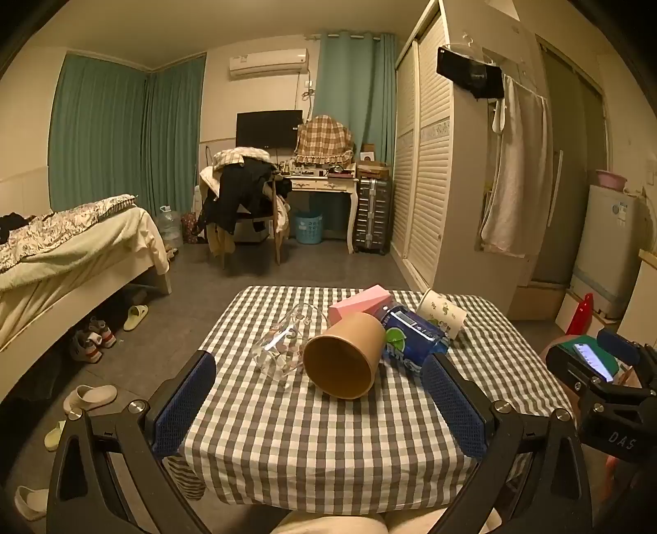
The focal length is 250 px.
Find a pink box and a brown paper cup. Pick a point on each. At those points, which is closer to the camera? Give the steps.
Pink box: pixel (368, 301), depth: about 38.9 cm
Brown paper cup: pixel (341, 358), depth: about 32.5 cm
Compare the depths: 32.5 < 38.9
Closer: brown paper cup
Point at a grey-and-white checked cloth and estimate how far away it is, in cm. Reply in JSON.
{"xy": [295, 447], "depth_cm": 21.4}
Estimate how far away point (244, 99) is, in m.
2.168
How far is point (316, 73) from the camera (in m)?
2.013
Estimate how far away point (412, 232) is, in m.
1.811
